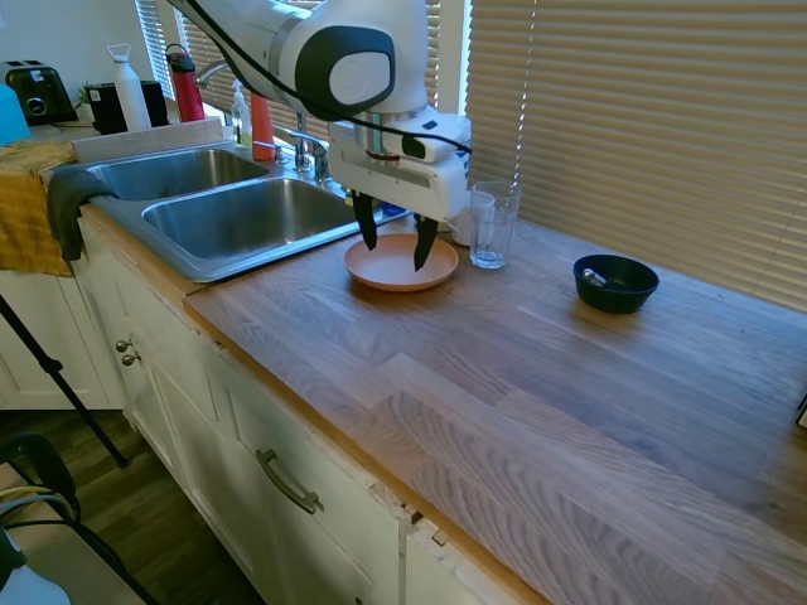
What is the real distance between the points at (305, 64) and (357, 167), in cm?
20.1
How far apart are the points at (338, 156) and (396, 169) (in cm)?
9.5
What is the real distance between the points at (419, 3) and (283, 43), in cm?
14.1
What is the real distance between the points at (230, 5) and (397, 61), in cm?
16.9
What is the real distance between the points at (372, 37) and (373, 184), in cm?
20.0
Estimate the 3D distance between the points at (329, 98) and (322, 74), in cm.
2.2
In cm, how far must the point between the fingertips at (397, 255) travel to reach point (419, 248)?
6.0
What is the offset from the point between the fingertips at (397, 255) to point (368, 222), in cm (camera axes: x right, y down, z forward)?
-4.0, -4.4, -1.6
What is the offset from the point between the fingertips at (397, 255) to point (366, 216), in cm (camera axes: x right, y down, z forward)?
-4.3, -5.2, -2.0
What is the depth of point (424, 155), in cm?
54.1
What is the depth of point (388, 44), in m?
0.470
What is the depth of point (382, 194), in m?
0.635
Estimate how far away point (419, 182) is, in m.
0.588
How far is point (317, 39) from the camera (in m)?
0.437
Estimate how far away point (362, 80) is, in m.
0.468
